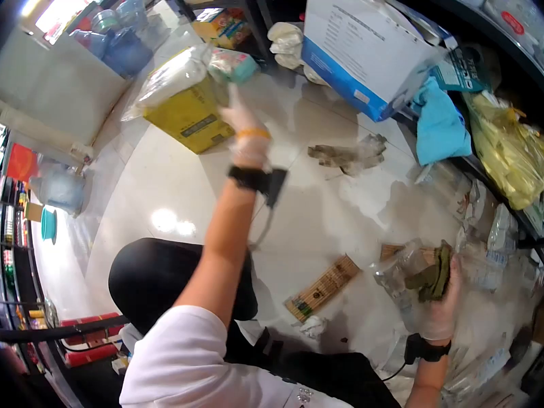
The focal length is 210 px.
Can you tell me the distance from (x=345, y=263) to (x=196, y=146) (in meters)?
0.660

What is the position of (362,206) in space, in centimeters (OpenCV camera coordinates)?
(27.1, 0.9, 58.5)

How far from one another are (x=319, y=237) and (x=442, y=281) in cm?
40.1

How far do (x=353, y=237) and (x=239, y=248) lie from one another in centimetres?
39.6

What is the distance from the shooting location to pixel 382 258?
53.2 centimetres

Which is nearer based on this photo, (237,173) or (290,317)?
(237,173)

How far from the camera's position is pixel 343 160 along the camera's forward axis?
1.998 ft

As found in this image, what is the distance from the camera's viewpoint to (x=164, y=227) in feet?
2.583

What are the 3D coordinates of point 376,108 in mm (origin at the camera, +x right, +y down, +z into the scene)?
(234, -217, 395)

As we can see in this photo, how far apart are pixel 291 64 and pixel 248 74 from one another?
0.649 feet

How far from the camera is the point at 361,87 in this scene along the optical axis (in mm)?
378

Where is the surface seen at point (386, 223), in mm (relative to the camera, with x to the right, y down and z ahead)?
(338, 61, 550)

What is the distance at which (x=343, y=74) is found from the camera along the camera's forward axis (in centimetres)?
38.9

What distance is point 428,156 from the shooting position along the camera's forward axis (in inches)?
18.87

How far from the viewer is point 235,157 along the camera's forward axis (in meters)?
0.339

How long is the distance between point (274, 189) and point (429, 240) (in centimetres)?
49.9

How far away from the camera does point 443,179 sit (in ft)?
1.549

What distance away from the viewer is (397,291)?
46.5 centimetres

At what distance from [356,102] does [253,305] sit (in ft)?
2.142
